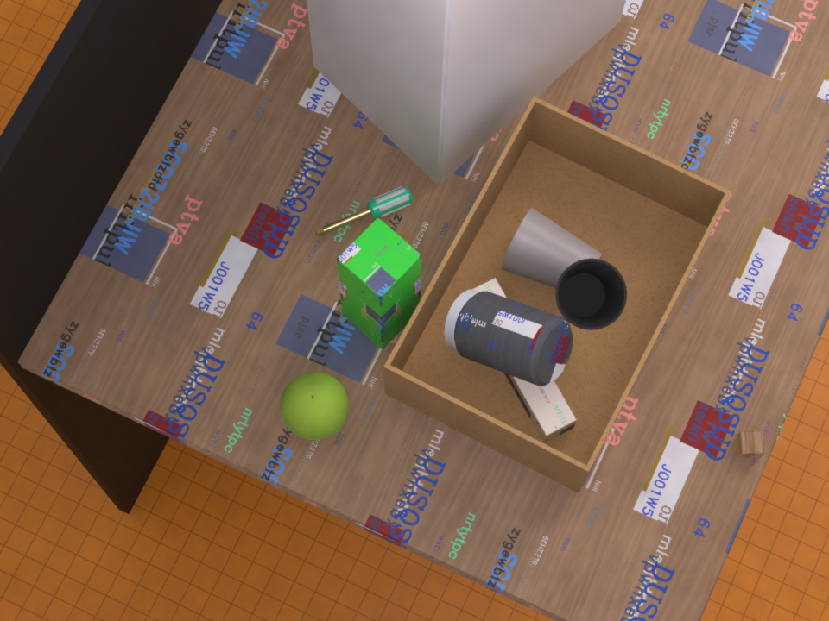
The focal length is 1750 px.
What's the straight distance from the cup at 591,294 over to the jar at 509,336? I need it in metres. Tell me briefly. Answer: 0.15 metres
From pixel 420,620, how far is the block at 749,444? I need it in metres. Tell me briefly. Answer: roughly 1.04 metres
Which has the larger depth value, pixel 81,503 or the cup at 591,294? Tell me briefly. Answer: I'd go with pixel 81,503.
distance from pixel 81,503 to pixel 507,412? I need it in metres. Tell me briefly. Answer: Just about 1.16 metres.
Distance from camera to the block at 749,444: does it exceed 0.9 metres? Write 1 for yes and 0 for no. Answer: 1
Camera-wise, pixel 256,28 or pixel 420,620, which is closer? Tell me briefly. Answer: It's pixel 256,28.
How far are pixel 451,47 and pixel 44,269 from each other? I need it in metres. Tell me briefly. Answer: Estimated: 0.58 metres.
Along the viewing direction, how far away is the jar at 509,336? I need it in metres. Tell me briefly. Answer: About 1.97 metres from the camera.
